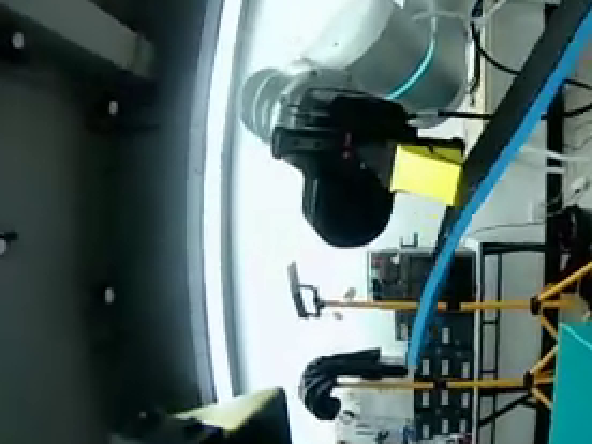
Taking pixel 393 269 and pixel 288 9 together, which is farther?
pixel 288 9

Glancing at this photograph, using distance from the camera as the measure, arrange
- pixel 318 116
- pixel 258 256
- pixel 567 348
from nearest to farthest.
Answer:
1. pixel 318 116
2. pixel 567 348
3. pixel 258 256

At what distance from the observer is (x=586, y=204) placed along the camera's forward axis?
7.972 feet

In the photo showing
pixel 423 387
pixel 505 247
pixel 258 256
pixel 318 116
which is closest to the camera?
pixel 318 116

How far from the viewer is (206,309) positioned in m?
3.179

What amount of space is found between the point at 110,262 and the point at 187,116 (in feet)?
4.062

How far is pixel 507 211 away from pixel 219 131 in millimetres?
2128

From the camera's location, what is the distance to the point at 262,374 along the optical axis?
3.534m

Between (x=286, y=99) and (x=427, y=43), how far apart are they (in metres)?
0.156

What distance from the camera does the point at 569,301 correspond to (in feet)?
7.785

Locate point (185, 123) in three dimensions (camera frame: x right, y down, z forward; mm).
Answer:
(-858, -715, 3274)

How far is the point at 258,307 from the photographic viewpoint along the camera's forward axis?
3476 millimetres

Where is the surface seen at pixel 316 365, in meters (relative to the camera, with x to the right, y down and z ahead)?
(0.092, 0.849, 2.619)

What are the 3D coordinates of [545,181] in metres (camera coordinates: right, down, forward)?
(1.784, -0.314, 2.900)

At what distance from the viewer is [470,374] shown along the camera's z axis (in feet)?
8.578

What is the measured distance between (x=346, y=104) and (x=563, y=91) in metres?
3.252

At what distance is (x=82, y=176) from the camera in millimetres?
3045

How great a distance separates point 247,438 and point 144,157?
3.500 metres

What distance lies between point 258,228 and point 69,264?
1470 mm

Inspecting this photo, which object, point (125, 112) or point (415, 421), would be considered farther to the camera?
point (125, 112)

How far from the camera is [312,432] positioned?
137.98 inches

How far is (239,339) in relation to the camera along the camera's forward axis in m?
3.554
